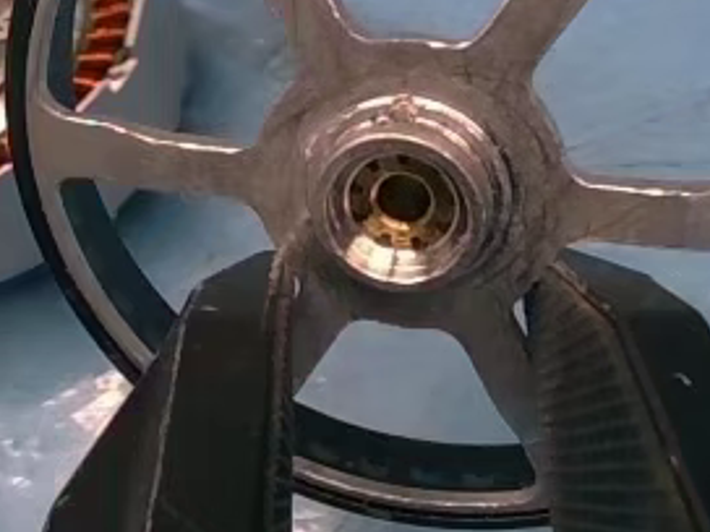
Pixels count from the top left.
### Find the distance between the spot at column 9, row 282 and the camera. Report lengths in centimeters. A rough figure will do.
20 centimeters

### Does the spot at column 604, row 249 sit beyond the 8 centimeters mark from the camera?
yep

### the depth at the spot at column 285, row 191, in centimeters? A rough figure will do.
10 centimeters

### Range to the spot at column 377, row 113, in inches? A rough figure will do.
4 inches

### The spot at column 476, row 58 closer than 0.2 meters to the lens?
yep

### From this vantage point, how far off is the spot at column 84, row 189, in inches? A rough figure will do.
4 inches

